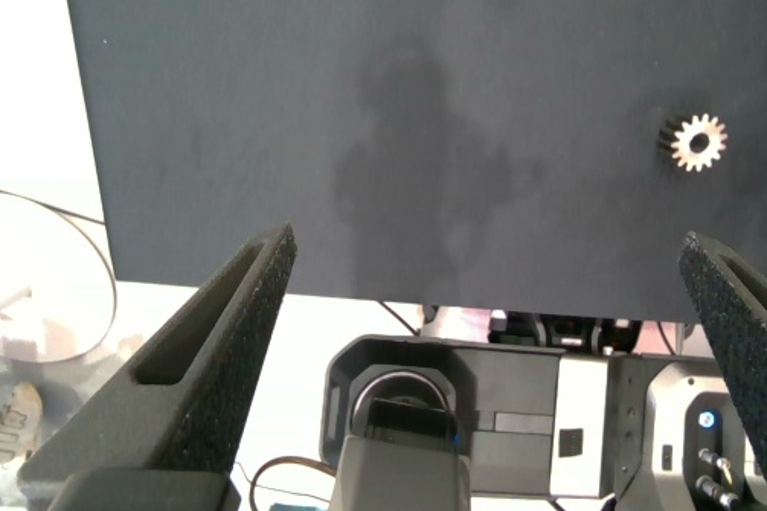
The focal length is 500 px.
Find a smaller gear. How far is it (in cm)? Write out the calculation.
Location: (693, 134)
Edges: (693, 116), (693, 170)
Span in pixels = 170 − 116 = 54 px
Actual span ≈ 3.9 cm
Depth = focal length × actual span / span in pixels = 500 × 3.9 / 54 = 36.1 cm
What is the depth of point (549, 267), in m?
0.425
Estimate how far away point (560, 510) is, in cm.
52.3
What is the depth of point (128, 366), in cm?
7.9
